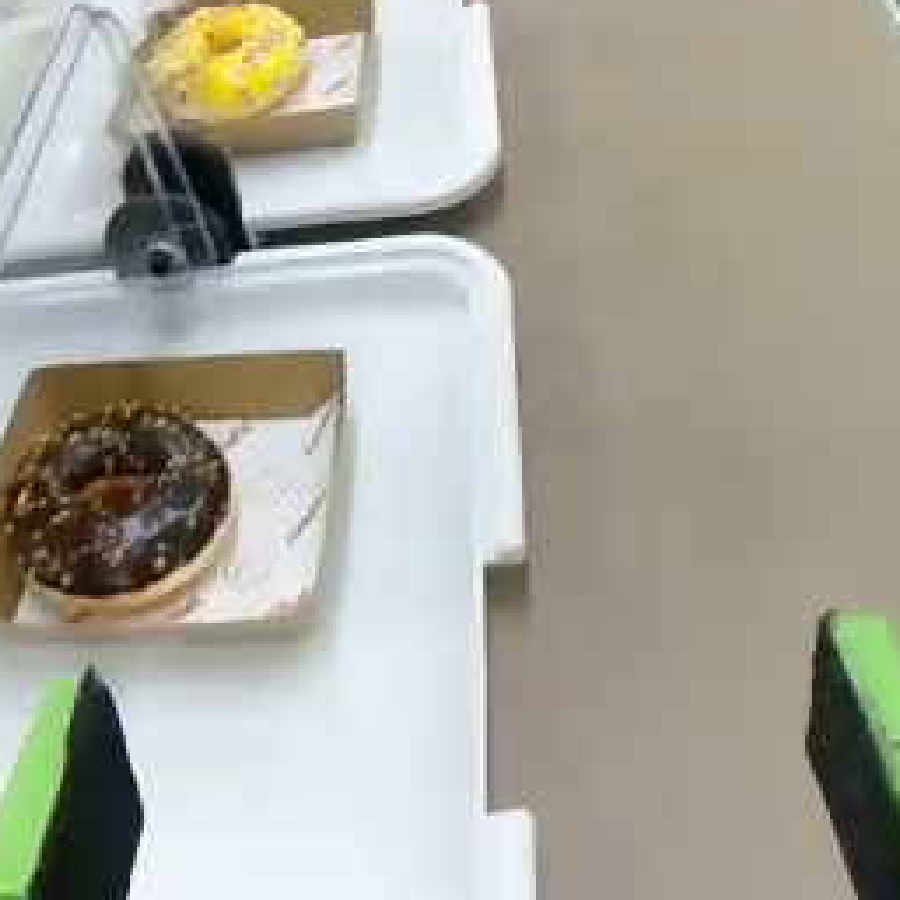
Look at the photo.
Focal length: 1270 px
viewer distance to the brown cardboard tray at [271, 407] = 21.0 in
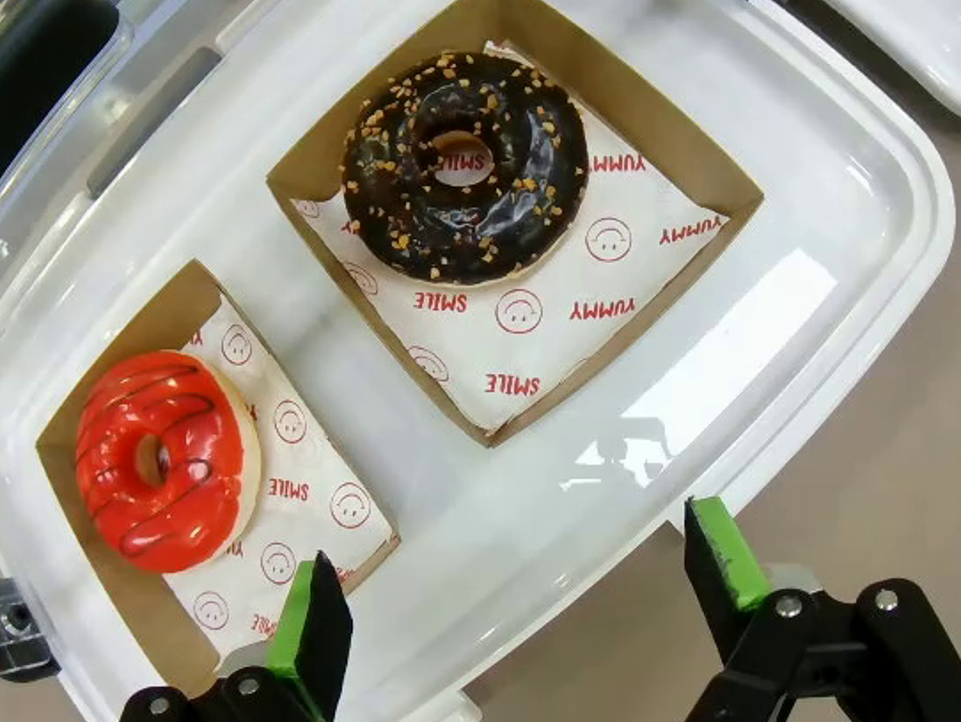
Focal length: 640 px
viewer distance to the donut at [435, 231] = 8.8 in
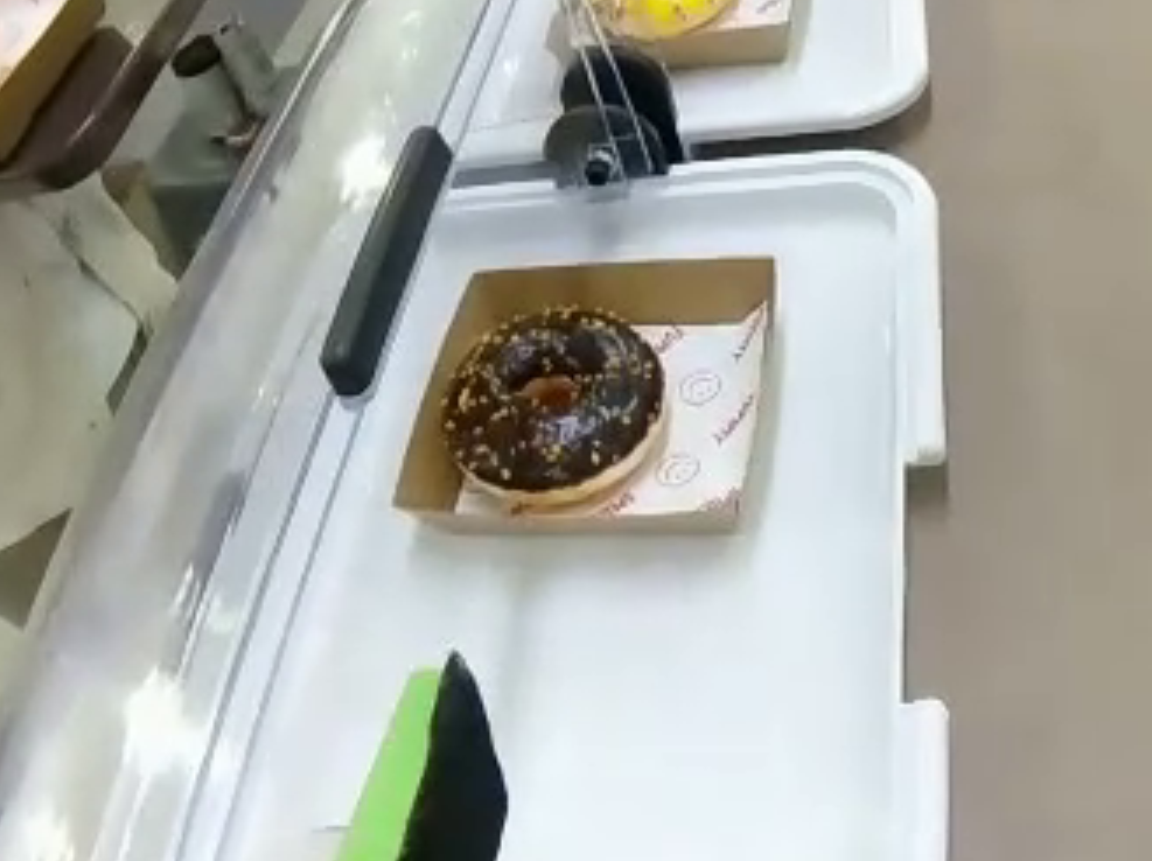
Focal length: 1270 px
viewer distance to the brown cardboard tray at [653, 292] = 21.9 in
